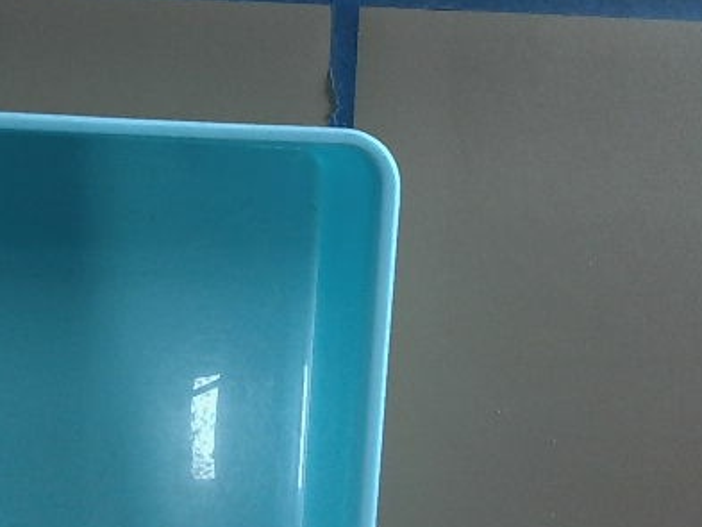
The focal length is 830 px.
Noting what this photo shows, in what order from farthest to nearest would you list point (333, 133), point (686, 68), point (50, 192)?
point (686, 68) > point (50, 192) > point (333, 133)

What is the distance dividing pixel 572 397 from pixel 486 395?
3.6 cm

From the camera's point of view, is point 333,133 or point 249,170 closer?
point 333,133

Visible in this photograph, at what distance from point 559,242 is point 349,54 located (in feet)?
0.367

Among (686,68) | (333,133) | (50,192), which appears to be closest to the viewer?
(333,133)

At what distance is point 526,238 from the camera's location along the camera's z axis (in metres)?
0.329

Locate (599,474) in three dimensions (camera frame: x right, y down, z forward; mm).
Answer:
(103, 87, 352)

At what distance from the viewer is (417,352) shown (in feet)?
1.091

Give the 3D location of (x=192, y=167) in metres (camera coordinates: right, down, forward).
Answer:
(-0.059, -0.036, 0.305)

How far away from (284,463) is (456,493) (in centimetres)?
7.2

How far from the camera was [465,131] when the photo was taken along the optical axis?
0.318 metres

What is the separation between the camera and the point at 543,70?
31.7cm

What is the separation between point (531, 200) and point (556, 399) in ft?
0.271

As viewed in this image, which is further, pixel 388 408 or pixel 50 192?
pixel 388 408

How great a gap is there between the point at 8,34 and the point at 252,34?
8.8 cm

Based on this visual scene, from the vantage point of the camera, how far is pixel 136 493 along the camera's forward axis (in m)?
0.326

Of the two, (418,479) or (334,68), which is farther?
(418,479)

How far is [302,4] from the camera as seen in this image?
0.302 meters

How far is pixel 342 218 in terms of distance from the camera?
292 millimetres

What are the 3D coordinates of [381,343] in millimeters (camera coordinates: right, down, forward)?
(8, 22, 228)

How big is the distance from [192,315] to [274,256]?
0.126 feet

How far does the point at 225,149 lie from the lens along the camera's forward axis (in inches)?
12.02

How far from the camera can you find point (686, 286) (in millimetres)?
341
